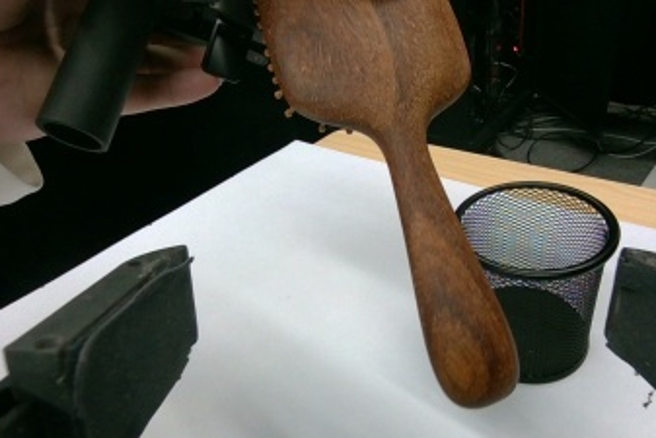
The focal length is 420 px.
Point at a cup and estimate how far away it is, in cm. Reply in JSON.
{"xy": [542, 228], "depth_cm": 28.1}
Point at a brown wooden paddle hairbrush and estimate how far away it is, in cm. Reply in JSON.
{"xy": [368, 57], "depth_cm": 15.5}
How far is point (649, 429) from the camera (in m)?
0.235
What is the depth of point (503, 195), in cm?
27.6
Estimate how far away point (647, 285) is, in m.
0.075
